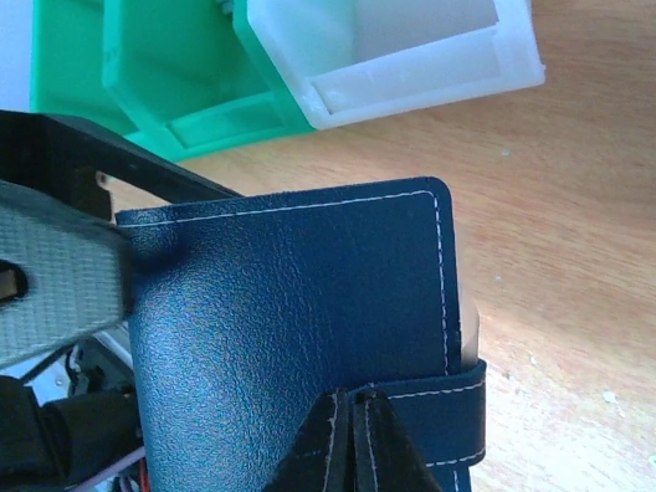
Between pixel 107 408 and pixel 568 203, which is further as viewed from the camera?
pixel 107 408

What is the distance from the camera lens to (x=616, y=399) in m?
0.198

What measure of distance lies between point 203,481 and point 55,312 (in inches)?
1.91

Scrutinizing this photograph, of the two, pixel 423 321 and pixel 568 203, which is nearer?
pixel 423 321

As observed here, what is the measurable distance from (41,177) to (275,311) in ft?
0.359

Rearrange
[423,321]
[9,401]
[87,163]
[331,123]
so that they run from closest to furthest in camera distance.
[423,321] → [87,163] → [331,123] → [9,401]

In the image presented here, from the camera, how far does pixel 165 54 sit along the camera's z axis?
31.9 cm

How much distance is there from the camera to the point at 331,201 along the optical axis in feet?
0.313

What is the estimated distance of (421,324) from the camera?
0.318 ft

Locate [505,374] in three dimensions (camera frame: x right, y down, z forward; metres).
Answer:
(0.084, 0.061, 0.228)

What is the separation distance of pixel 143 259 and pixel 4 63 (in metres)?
0.546

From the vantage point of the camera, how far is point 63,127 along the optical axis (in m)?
0.158

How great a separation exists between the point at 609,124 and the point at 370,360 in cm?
17.0

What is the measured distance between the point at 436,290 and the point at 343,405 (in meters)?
0.029

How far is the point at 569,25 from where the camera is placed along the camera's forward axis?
0.214 m

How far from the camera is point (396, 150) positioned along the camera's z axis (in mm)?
268

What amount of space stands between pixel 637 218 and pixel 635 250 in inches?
0.53

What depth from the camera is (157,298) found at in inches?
3.93

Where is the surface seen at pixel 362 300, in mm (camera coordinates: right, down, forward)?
(7, 11, 97)

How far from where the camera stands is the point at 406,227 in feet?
0.313

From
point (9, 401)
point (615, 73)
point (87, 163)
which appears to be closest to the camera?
point (87, 163)

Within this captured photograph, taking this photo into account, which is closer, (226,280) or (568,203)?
(226,280)

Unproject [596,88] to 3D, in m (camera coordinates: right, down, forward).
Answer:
(0.117, -0.069, 0.206)
